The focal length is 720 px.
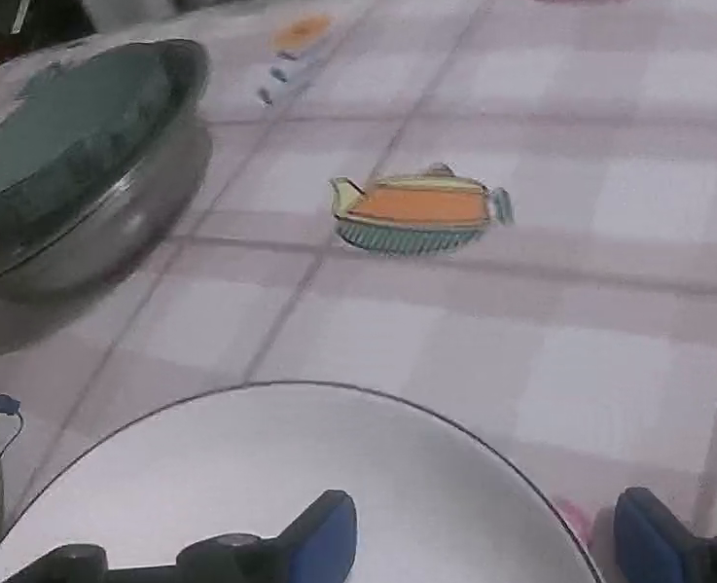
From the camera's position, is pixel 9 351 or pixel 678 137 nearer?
pixel 678 137

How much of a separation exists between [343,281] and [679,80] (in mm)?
158

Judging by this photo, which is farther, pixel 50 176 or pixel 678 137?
pixel 50 176

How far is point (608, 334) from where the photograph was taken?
0.200 m

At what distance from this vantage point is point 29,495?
25.0 cm

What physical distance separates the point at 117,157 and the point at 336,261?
4.61 inches

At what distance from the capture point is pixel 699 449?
16.6 cm

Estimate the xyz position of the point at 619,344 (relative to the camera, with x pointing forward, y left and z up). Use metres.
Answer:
(0.197, -0.074, -0.015)

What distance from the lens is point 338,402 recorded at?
0.557 ft

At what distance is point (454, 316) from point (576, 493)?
0.074 meters

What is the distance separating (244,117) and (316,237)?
0.124 m

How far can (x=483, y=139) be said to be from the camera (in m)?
0.283

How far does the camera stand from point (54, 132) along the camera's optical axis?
0.336 meters

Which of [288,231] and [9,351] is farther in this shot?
[9,351]

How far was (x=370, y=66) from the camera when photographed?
0.359m

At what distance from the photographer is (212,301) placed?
279mm

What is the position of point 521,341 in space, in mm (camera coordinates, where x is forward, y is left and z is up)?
(210, -48, -14)

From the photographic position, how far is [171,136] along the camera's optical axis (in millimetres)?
294

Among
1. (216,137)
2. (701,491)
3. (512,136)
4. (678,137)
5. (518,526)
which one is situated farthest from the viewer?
(216,137)

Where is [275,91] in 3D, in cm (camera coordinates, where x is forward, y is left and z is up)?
(38.0, 4.6, 10.6)

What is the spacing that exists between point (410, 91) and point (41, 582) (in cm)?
28.5

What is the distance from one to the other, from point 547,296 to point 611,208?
0.042m

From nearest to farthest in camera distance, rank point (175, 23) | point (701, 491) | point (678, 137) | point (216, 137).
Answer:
point (701, 491) < point (678, 137) < point (216, 137) < point (175, 23)
